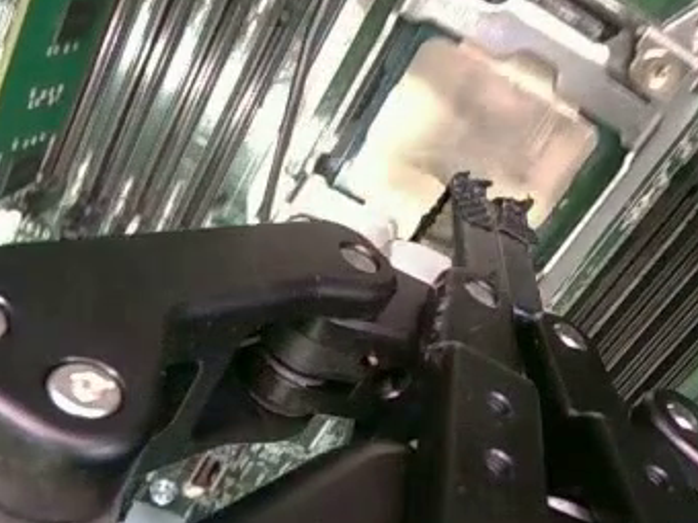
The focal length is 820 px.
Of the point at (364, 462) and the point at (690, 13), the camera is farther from the point at (690, 13).
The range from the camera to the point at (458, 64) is 0.163 m.
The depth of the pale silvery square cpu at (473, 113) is 0.167 m.
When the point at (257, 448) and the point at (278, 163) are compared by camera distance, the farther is the point at (257, 448).
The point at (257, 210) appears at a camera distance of 0.188 m.
